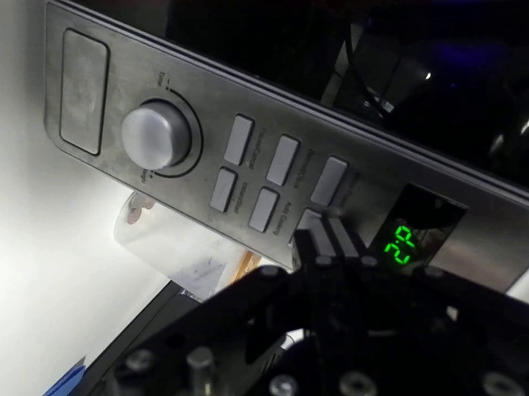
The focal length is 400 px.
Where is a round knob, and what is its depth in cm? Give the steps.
Position in the image: (152, 137)
Endpoints: (125, 151), (186, 120)
Size in the image = sqrt((186 - 125)**2 + (151 - 120)**2) = 68 px
Physical size ~ 3.5 cm
Depth = focal length * physical size / size in the image = 400 * 3.5 / 68 = 20.6 cm
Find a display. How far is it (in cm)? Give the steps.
Position in the image: (419, 223)
Endpoints: (389, 215), (441, 246)
Size in the image = sqrt((441 - 389)**2 + (246 - 215)**2) = 61 px
Physical size ~ 2.5 cm
Depth = focal length * physical size / size in the image = 400 * 2.5 / 61 = 16.4 cm
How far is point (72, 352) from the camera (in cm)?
44.1
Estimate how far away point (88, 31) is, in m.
0.196
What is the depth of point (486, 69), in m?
0.141
